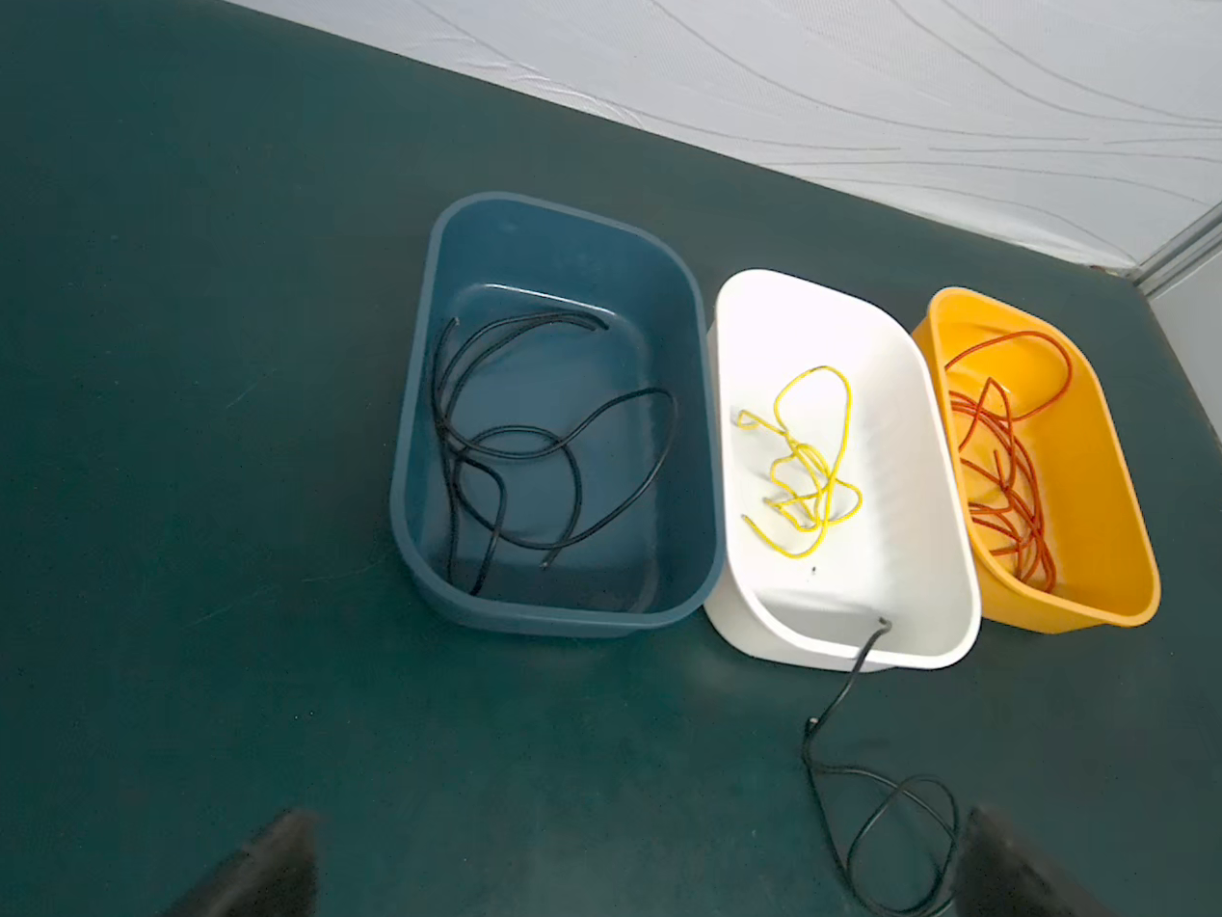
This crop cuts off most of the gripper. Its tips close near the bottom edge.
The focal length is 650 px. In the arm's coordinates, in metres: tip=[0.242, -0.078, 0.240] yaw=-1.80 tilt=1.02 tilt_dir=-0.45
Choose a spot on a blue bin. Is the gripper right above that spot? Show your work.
Blue bin: pixel (523, 254)
Going straight down, the gripper lands at: (448, 873)
Gap right in the image ≈ 0.002 m
Gap up in the image ≈ 0.323 m
Image right, in the arm's axes = (cos(yaw), sin(yaw)) = (cos(-1.80), sin(-1.80)) = (-0.227, -0.974)
Image up, in the arm's axes = (-sin(yaw), cos(yaw)) = (0.974, -0.227)
Move = gap right · image right + gap up · image up = 0.002 · (-0.227, -0.974) + 0.323 · (0.974, -0.227) = (0.314, -0.075) m
New position = tip + move = (0.242, -0.078) + (0.314, -0.075) = (0.556, -0.153) m
Length of the move = √(0.314² + (-0.075)²) = 0.323 m
Lined up (within 0.02 m)? 0.323 ≥ 0.02, so no
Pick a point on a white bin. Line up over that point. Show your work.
White bin: pixel (889, 567)
Going straight down, the gripper lands at: (448, 873)
Gap right in the image ≈ 0.266 m
Gap up in the image ≈ 0.165 m
Image right, in the arm's axes = (cos(yaw), sin(yaw)) = (cos(-1.80), sin(-1.80)) = (-0.227, -0.974)
Image up, in the arm's axes = (-sin(yaw), cos(yaw)) = (0.974, -0.227)
Move = gap right · image right + gap up · image up = 0.266 · (-0.227, -0.974) + 0.165 · (0.974, -0.227) = (0.100, -0.297) m
New position = tip + move = (0.242, -0.078) + (0.100, -0.297) = (0.342, -0.375) m
Length of the move = √(0.100² + (-0.297)²) = 0.313 m
Lined up already (within 0.02 m)? 0.313 ≥ 0.02, so no
